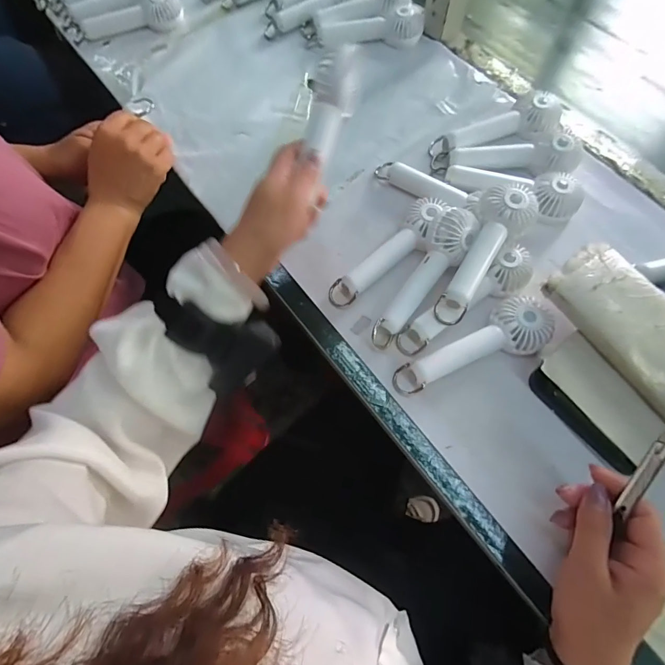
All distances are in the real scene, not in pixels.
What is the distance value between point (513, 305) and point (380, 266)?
0.451ft

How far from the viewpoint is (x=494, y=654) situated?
0.312m

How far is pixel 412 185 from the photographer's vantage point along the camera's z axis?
463mm

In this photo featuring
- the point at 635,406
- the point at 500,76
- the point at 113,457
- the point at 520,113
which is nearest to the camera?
the point at 113,457

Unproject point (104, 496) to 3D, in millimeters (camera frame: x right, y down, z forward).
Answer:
(-166, 119, 292)

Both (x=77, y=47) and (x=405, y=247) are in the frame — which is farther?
(x=77, y=47)

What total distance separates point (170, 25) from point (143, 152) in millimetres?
309

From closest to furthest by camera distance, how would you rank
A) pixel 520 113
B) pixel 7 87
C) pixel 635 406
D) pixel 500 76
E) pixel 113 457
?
pixel 113 457, pixel 635 406, pixel 520 113, pixel 500 76, pixel 7 87

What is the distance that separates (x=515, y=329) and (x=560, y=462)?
12.5 centimetres

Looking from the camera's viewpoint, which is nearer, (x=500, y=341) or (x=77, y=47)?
(x=500, y=341)

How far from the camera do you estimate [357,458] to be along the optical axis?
0.546 m

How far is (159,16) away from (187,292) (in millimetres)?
543

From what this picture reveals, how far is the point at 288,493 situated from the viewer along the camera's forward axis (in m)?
0.538

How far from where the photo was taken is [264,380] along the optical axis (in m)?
1.095

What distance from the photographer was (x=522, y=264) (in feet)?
1.319

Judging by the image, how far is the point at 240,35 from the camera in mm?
598

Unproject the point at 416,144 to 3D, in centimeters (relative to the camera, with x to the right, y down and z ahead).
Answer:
(10.6, -23.7, 50.5)

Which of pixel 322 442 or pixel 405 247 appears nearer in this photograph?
pixel 405 247

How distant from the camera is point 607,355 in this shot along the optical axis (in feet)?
1.171

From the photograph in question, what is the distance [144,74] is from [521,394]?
2.128 ft

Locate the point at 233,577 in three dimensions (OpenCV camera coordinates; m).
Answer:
(-0.052, 0.128, 0.211)

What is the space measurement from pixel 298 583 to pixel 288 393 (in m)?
0.856

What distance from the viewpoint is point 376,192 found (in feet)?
1.573
